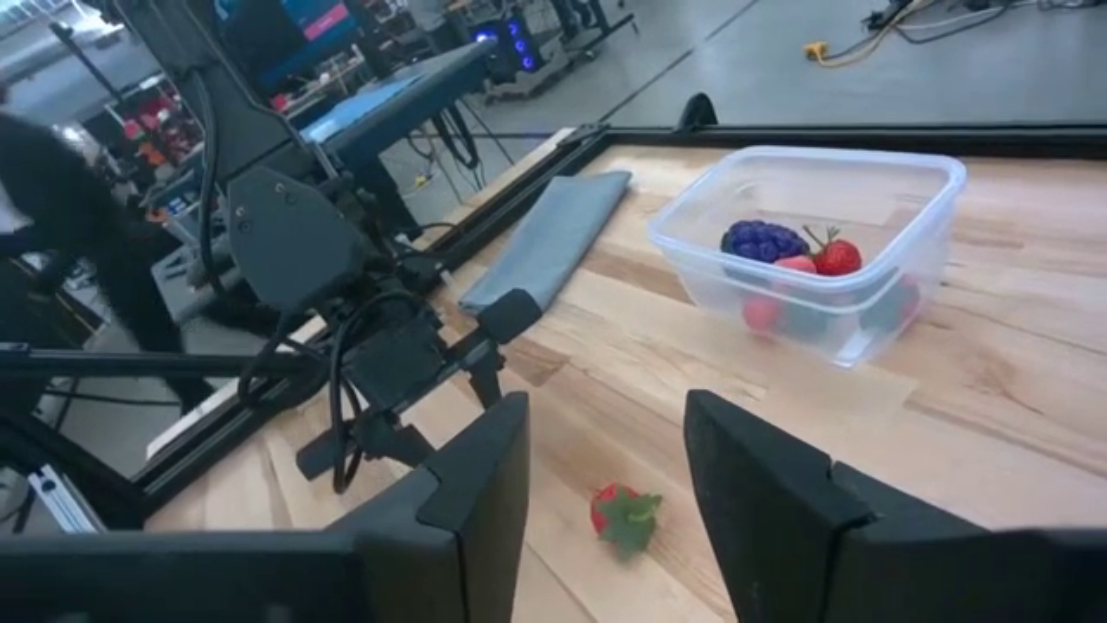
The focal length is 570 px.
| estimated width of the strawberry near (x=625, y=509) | 3.7 centimeters |
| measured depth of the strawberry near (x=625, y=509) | 31.7 centimeters |
